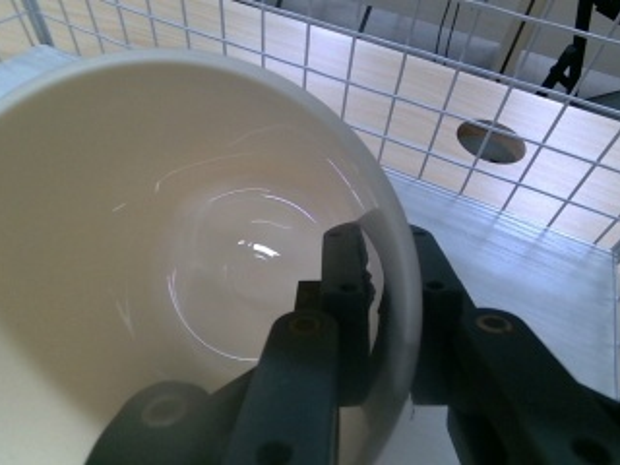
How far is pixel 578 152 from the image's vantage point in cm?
28.3

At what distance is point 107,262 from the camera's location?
15.2 centimetres

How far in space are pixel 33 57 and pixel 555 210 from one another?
35.7cm

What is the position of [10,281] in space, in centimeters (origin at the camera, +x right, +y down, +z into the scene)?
(-8.1, 1.3, 11.8)

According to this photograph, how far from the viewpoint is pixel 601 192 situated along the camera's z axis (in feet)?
0.84

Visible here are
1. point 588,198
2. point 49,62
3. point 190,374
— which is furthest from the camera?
point 49,62

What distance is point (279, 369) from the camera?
61 mm

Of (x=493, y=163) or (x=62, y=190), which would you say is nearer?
(x=62, y=190)

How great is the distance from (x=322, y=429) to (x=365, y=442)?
2.9 cm

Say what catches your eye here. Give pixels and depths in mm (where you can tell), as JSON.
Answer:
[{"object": "wire basket", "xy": [547, 88]}, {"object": "cream cup", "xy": [121, 241], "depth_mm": 155}]

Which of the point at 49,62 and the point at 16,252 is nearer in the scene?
the point at 16,252

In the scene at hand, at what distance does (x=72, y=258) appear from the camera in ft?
0.46

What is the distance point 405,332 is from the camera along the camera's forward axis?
0.244ft

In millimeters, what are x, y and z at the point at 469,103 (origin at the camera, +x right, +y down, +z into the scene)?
(124, -100, 318)

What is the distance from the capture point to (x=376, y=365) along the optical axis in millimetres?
78

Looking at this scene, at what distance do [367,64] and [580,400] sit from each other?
331 mm

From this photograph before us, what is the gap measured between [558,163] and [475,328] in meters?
0.26

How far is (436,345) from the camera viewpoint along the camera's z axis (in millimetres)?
77
